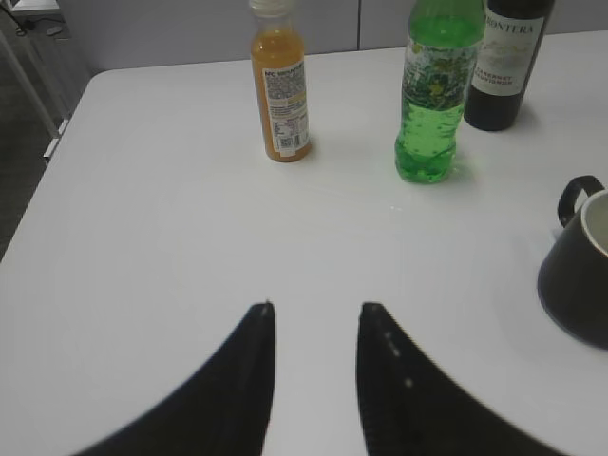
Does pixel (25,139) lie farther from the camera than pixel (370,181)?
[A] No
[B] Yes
[B]

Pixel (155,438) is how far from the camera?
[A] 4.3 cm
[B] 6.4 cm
[B]

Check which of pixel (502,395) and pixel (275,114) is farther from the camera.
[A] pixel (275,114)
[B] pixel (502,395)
[A]

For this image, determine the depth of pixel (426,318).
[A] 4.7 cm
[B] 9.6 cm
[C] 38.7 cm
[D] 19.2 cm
[C]

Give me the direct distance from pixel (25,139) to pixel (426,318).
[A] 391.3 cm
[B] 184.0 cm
[B]

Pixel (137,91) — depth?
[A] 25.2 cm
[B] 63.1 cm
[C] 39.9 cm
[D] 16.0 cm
[B]

